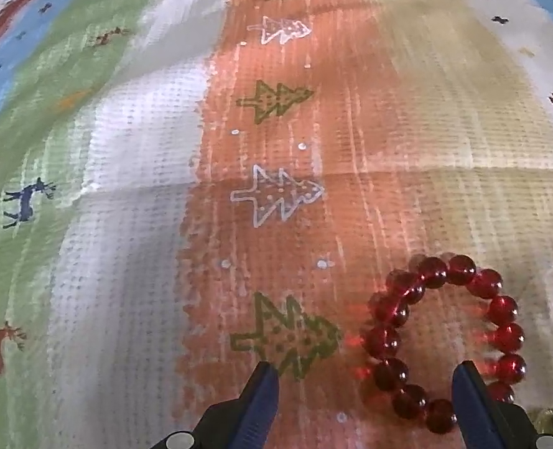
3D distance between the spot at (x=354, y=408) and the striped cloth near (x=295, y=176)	11 cm
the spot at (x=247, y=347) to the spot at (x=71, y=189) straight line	13 cm
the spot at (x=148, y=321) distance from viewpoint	15 cm
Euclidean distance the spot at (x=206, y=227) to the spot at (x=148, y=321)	5 cm
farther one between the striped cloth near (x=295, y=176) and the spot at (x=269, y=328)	The striped cloth near (x=295, y=176)
